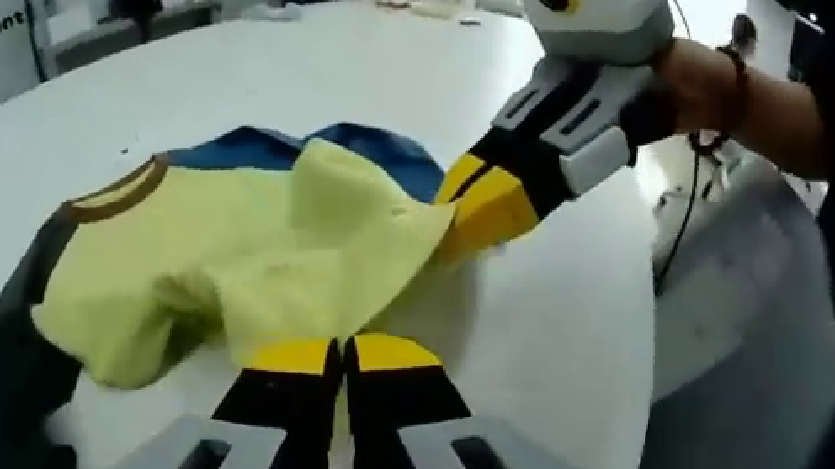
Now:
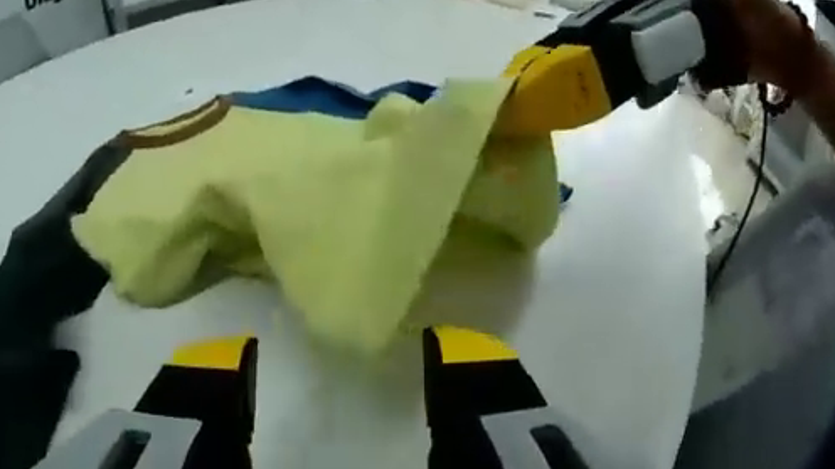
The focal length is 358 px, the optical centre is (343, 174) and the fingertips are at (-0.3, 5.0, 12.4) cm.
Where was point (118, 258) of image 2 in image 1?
[88, 347]
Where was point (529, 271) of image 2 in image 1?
[476, 286]
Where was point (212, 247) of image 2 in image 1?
[176, 324]
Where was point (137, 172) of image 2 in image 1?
[85, 249]
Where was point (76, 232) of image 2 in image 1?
[39, 325]
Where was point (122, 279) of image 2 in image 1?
[97, 368]
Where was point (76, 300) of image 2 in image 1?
[57, 393]
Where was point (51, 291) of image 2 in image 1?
[31, 388]
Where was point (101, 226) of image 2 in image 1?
[63, 315]
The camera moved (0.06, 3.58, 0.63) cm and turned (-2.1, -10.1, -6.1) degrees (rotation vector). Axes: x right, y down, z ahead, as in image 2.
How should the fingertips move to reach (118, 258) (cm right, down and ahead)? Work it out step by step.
Match in image 1: (88, 347)
Lens distortion: too large to triangulate
Depth by eye ≈ 19.6 cm
Right of the camera ≈ -14.7 cm
Down from the camera ≈ 5.5 cm
From the fingertips = (right, down, depth) - fingertips = (-14.7, 5.5, 19.6) - (-0.3, 5.0, 12.4) = (-14.4, 0.5, 7.2) cm
Would closing now pinch that exact spot? no
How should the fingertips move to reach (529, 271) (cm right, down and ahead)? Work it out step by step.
Match in image 1: (476, 286)
Lens distortion: too large to triangulate
Depth by eye ≈ 21.0 cm
Right of the camera ≈ 12.4 cm
Down from the camera ≈ 6.5 cm
From the fingertips = (right, down, depth) - fingertips = (12.4, 6.5, 21.0) - (-0.3, 5.0, 12.4) = (12.7, 1.5, 8.6) cm
Would closing now pinch that exact spot? no
